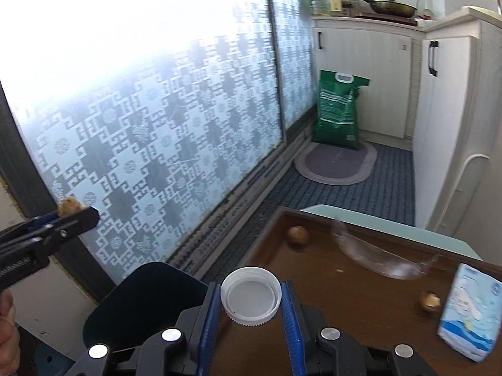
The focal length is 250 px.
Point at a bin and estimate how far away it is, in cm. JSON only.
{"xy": [141, 298], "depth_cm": 44.6}
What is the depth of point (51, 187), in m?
0.31
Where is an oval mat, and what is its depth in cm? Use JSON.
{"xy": [336, 161], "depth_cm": 114.2}
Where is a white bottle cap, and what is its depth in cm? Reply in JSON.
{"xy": [251, 296], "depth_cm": 12.1}
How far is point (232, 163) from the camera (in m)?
0.78
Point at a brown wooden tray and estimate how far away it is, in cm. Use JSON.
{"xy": [372, 334], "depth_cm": 15.1}
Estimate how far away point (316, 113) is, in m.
1.36
